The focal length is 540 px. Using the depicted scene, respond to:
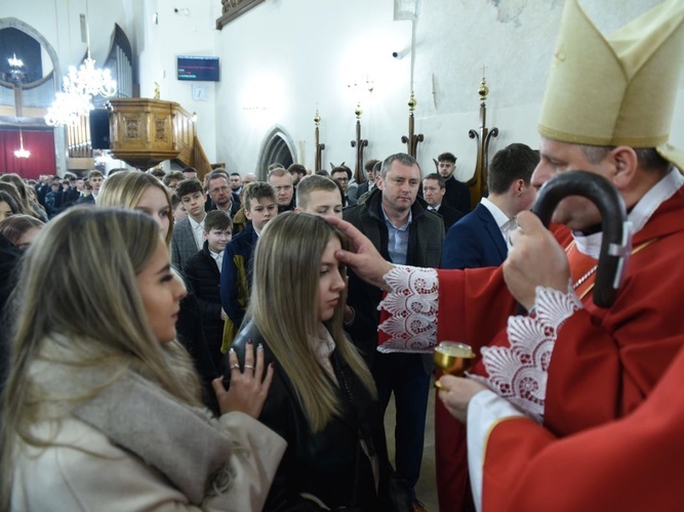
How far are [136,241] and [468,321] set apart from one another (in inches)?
41.3

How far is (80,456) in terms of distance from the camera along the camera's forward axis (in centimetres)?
88

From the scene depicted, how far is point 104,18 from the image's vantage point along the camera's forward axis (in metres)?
20.3

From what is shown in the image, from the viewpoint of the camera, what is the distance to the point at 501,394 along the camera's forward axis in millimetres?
1198

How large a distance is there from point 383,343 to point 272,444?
63 centimetres

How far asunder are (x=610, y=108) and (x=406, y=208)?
6.48 ft

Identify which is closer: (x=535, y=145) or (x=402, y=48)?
(x=535, y=145)

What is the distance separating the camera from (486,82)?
6.08 m

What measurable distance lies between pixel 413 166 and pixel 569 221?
205 centimetres

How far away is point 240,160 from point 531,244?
40.7ft

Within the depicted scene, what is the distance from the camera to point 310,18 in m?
9.71

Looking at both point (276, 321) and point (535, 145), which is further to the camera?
point (535, 145)

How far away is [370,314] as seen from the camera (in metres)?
2.75

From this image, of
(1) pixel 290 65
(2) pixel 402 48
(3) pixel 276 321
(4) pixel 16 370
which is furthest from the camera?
(1) pixel 290 65

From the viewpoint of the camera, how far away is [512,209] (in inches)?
107

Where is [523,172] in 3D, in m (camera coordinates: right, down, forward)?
(0.90, -0.41, 2.66)

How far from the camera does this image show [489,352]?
1225 millimetres

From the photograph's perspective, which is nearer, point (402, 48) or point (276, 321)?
point (276, 321)

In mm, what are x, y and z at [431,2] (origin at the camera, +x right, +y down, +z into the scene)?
(1133, -3223, 6829)

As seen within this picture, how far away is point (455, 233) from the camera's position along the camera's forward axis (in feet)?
8.68

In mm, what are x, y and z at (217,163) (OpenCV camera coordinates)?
(-3152, -2359, 13681)

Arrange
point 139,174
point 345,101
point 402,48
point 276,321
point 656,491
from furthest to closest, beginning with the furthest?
point 345,101 → point 402,48 → point 139,174 → point 276,321 → point 656,491

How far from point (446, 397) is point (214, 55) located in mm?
14143
